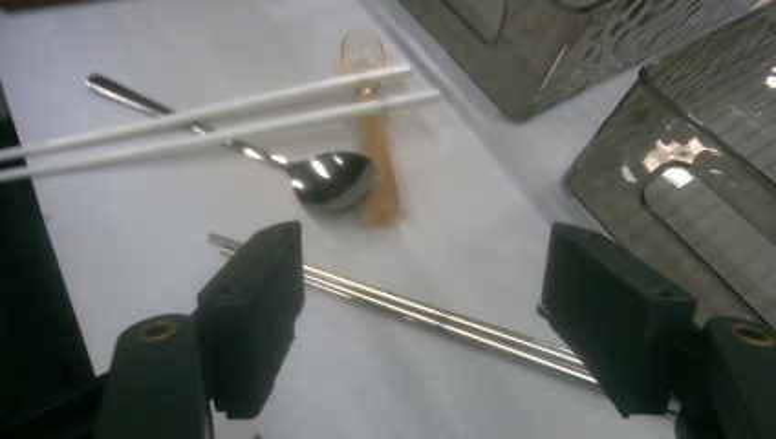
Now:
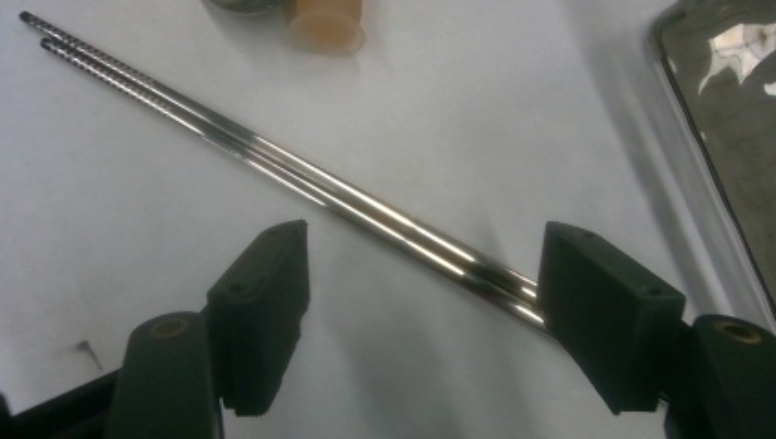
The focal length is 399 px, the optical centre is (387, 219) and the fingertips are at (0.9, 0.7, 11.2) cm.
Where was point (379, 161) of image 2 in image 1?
[425, 284]
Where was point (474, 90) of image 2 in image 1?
[471, 232]
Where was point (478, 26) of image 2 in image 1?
[465, 196]
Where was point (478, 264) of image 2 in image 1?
[499, 335]
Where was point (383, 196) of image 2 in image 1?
[425, 301]
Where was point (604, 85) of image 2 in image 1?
[547, 215]
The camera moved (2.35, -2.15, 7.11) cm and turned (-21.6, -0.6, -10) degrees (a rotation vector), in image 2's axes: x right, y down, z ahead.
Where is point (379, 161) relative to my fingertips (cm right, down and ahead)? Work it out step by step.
Match in image 1: (425, 284)
Lens distortion: small
Corrected for the turn = (425, 284) rotated by (21.6, 0.6, 10) degrees = (431, 139)
Shift in x = 431 - 379 = 52 px
Pixels from centre = 431 - 387 = 44 px
Depth = (focal length × move right - pixels from centre × move ahead) / shift = (399 × 2.35 - 44 × 7.11) / 52 = (937.65 - 312.84) / 52 = 624.81 / 52 = 12.0 cm
Right of the camera = (x - centre x) × depth / focal length = (379 - 387) × 12.0 / 399 = -0.2 cm
Down from the camera = (y - centre y) × depth / focal length = (161 - 219) × 12.0 / 399 = -1.7 cm
From the fingertips = (right, down, depth) - fingertips = (-0.2, -1.7, 12.0) - (0.9, 0.7, 11.2) = (-1.1, -2.4, 0.8) cm
Is that point where the fingertips would close? no
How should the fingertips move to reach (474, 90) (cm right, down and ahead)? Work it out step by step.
Match in image 1: (471, 232)
Lens distortion: small
Corrected for the turn = (471, 232) rotated by (21.6, 0.6, 10) degrees = (490, 93)
Shift in x = 490 - 474 = 16 px
Pixels from centre = 490 - 387 = 103 px
Depth = (focal length × move right - pixels from centre × move ahead) / shift = (399 × 2.35 - 103 × 7.11) / 16 = (937.65 - 732.33) / 16 = 205.32 / 16 = 12.8 cm
Right of the camera = (x - centre x) × depth / focal length = (474 - 387) × 12.8 / 399 = 2.8 cm
Down from the camera = (y - centre y) × depth / focal length = (90 - 219) × 12.8 / 399 = -4.1 cm
From the fingertips = (right, down, depth) - fingertips = (2.8, -4.1, 12.8) - (0.9, 0.7, 11.2) = (1.9, -4.8, 1.6) cm
Is that point where the fingertips would close? no
